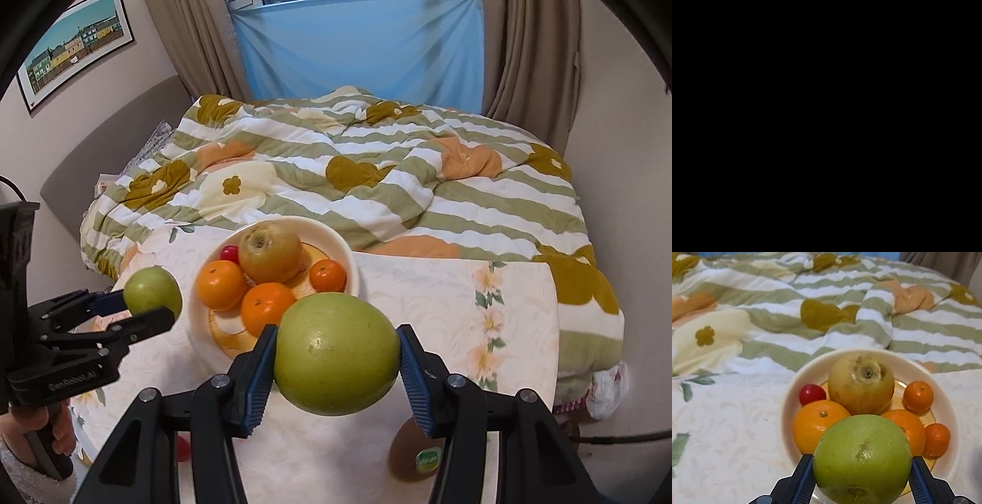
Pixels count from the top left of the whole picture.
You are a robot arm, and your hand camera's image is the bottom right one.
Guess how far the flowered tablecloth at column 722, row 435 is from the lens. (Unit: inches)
9.2

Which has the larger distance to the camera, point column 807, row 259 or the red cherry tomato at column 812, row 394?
point column 807, row 259

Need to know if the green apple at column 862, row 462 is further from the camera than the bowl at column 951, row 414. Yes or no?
No.

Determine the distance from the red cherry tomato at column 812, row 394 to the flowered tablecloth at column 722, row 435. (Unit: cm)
12.0

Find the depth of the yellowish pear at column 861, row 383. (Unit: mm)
208

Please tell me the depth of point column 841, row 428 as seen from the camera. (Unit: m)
0.106

